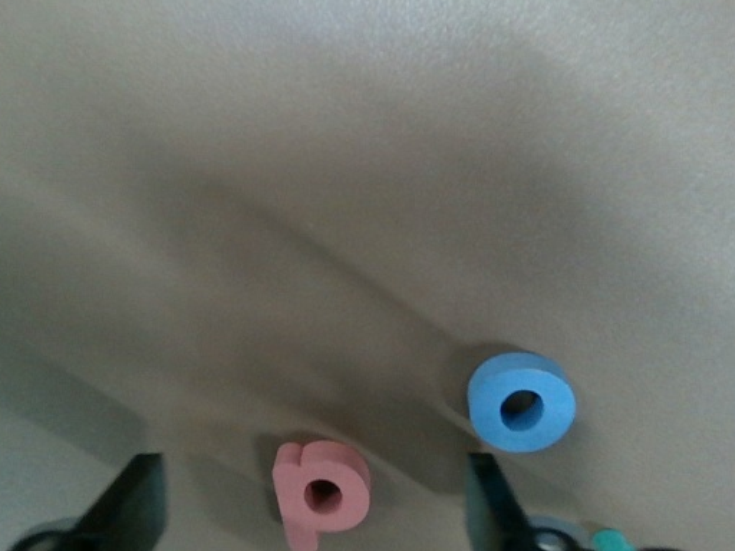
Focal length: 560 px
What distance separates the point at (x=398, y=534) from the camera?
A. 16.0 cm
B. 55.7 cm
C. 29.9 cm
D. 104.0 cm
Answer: A. 16.0 cm
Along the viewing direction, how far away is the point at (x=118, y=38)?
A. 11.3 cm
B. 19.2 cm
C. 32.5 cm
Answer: A. 11.3 cm
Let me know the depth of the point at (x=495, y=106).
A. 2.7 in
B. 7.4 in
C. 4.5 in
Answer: C. 4.5 in
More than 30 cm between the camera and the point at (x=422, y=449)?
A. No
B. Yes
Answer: A. No
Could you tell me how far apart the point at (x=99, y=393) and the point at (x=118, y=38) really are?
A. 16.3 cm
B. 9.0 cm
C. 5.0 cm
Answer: B. 9.0 cm
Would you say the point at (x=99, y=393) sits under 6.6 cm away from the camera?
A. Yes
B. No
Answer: B. No
